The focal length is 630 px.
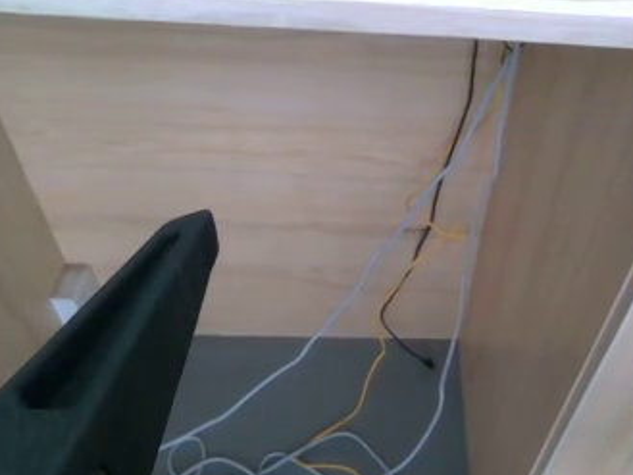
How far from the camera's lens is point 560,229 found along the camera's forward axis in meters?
0.632

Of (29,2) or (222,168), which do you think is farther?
(222,168)

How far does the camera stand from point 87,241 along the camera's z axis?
1.156 metres

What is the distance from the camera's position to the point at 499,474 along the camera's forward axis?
86.4 cm

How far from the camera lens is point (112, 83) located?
0.916 meters

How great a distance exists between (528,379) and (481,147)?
0.354 meters

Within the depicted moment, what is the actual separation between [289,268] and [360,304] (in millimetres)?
159

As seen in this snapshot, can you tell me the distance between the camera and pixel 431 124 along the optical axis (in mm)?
902

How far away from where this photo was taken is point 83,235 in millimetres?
1145

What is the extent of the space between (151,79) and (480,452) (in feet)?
2.497

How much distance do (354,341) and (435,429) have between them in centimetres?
23.7

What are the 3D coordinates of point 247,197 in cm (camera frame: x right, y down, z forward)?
(-11.2, -6.4, 104.3)

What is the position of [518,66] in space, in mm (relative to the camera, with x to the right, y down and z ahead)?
(260, -223, 796)

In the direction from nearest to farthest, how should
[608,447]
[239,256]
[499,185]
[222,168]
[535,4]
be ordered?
[535,4], [608,447], [499,185], [222,168], [239,256]

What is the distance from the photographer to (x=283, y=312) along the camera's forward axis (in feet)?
4.105

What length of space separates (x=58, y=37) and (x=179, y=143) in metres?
0.204

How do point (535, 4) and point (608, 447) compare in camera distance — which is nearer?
point (535, 4)

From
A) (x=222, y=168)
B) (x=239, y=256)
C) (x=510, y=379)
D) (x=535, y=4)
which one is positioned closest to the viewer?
(x=535, y=4)

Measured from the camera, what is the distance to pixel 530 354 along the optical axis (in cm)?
72.7

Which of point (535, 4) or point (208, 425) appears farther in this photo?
point (208, 425)

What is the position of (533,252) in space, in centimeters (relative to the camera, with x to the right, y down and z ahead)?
(25.8, 1.9, 72.7)

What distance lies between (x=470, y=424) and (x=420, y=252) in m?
0.320

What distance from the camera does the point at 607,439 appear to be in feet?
1.994
